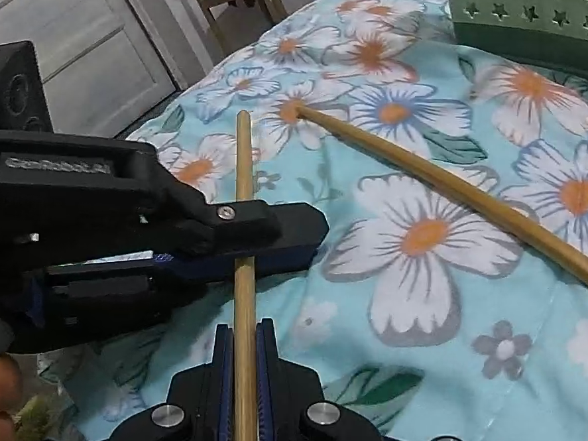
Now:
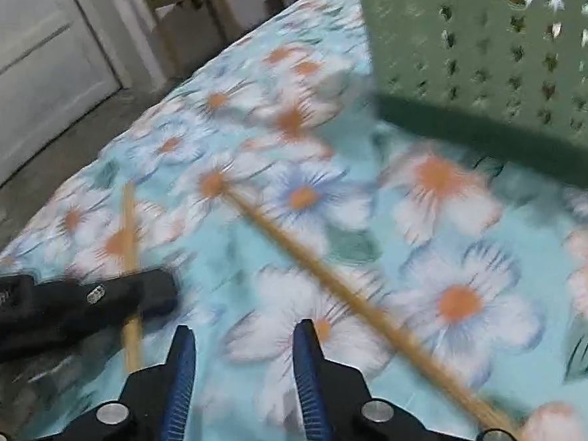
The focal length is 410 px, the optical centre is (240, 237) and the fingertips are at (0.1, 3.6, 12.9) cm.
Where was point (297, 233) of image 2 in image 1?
[395, 142]
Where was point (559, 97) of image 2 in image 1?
out of view
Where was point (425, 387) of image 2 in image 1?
[565, 282]
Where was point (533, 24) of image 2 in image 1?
out of view
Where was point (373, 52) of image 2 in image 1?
out of view
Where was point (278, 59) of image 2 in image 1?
[347, 8]
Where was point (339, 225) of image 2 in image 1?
[437, 134]
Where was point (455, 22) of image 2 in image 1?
out of view
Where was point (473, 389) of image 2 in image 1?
out of view
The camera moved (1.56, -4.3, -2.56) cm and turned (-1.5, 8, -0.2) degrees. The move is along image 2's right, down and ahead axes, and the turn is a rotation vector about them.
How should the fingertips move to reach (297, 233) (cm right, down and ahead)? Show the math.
In image 1: (395, 142)
Lens distortion: significant, but it mostly cancels in the depth
Corrected for the turn = (395, 142) rotated by (1.5, -8, 0.2) degrees = (334, 135)
Shift in y = 135 − 233 = -98 px
Pixels from centre = 135 − 237 = -102 px
Depth = (focal length × move down − pixels from centre × move ahead) ÷ shift = (410 × (-4.3) − (-102) × (-2.56)) ÷ (-98) = (-1763 − 261.12) ÷ (-98) = -2024.12 ÷ (-98) = 20.7 cm
Right of the camera = (x − centre x) × depth ÷ focal length = (297 − 240) × 20.7 ÷ 410 = 2.9 cm
Down from the camera = (y − centre y) × depth ÷ focal length = (233 − 237) × 20.7 ÷ 410 = -0.2 cm
From the fingertips = (right, down, depth) − fingertips = (2.9, -0.2, 20.7) − (0.1, 3.6, 12.9) = (2.8, -3.8, 7.8) cm
If I closed now, would that point be between the fingertips? no
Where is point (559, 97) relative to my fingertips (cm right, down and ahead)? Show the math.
In image 1: out of view, so can't triangulate
Depth by eye ≈ 14.6 cm
Right of the camera ≈ 15.7 cm
Down from the camera ≈ -6.9 cm
From the fingertips = (right, down, depth) − fingertips = (15.7, -6.9, 14.6) − (0.1, 3.6, 12.9) = (15.6, -10.5, 1.7) cm
If I closed now, would that point be between the fingertips? no
